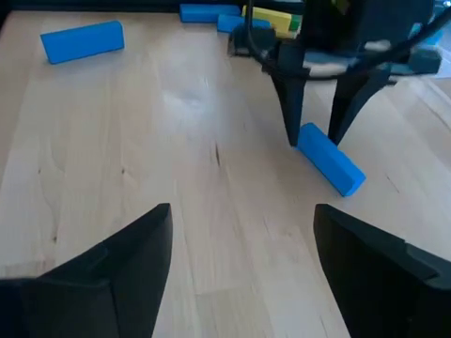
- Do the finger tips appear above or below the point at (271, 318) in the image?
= above
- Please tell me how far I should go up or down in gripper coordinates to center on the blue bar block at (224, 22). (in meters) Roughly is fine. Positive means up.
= 0.10
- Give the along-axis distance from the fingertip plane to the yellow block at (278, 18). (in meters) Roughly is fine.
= 0.40
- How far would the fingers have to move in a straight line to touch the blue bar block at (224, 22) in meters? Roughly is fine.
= 0.40
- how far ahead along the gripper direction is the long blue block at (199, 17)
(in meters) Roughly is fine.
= 0.40
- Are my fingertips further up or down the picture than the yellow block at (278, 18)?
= down
